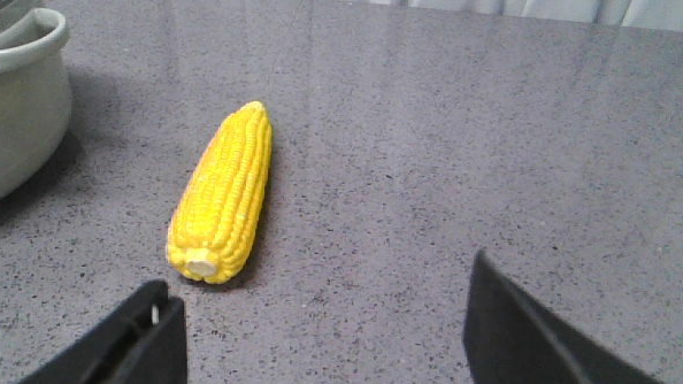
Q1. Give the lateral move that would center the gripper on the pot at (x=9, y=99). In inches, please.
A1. 7.5 in left

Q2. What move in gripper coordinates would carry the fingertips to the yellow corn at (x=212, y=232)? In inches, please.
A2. 2.4 in left, then 3.2 in down, then 7.4 in forward

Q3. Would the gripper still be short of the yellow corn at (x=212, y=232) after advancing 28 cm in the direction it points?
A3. No

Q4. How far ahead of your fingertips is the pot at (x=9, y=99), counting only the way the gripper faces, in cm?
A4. 24.2 cm

